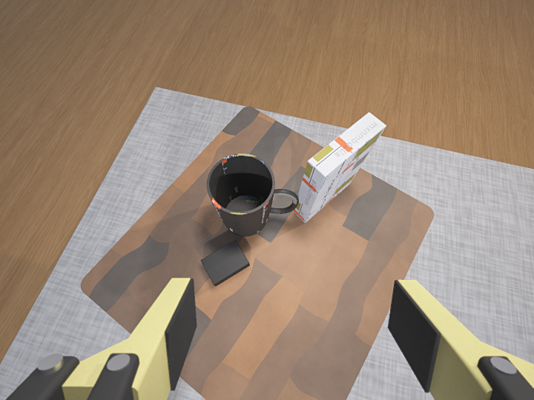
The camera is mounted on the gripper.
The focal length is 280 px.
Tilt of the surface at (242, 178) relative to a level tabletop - 87°
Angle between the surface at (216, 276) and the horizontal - 1°
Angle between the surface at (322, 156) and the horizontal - 0°
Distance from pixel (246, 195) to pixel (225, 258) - 13 cm
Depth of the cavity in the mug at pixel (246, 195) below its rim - 12 cm
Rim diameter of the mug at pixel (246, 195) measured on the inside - 9 cm
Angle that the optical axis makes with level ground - 66°
